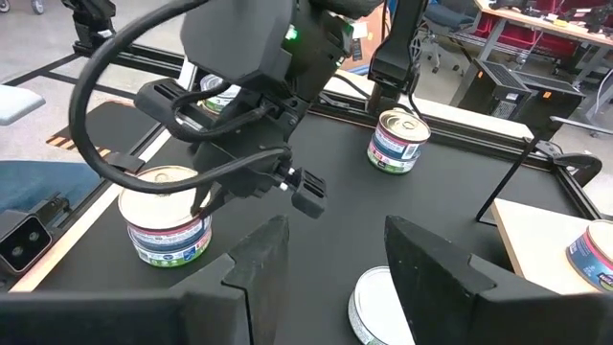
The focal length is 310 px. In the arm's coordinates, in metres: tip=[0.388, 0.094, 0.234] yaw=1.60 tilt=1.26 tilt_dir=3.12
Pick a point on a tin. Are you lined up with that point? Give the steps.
Tin: at (590, 249)
Going straight down, the gripper lands: below the image
Offset right in the image ≈ 0.342 m
Offset up in the image ≈ 0.150 m
Image right, in the arm's axes = (cos(yaw), sin(yaw)) = (cos(1.60), sin(1.60)) = (-0.029, 1.000)
Image up, in the arm's axes = (-sin(yaw), cos(yaw)) = (-1.000, -0.029)
Move = offset right · image right + offset up · image up = 0.342 · (-0.029, 1.000) + 0.150 · (-1.000, -0.029) = (-0.160, 0.338) m
New position = tip + move = (0.388, 0.094) + (-0.160, 0.338) = (0.228, 0.432) m
Length of the move = √((-0.160)² + 0.338²) = 0.374 m
Lined up (within 0.02 m)? 0.374 ≥ 0.02, so no
